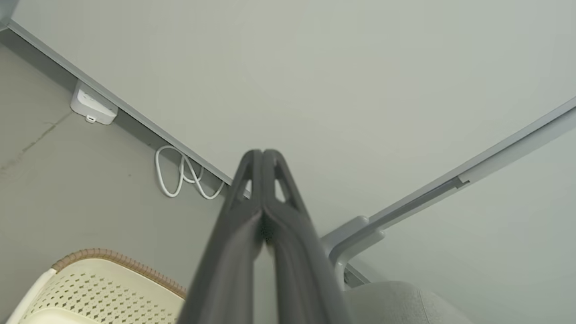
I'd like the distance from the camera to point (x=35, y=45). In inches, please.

23.8 inches

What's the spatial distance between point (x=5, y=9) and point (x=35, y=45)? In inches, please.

3.1 inches

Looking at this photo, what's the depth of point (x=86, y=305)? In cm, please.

46.3 centimetres

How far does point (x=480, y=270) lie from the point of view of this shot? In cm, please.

106.4 centimetres

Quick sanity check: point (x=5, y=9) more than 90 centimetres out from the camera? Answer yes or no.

no

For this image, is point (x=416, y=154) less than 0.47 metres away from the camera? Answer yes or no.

no

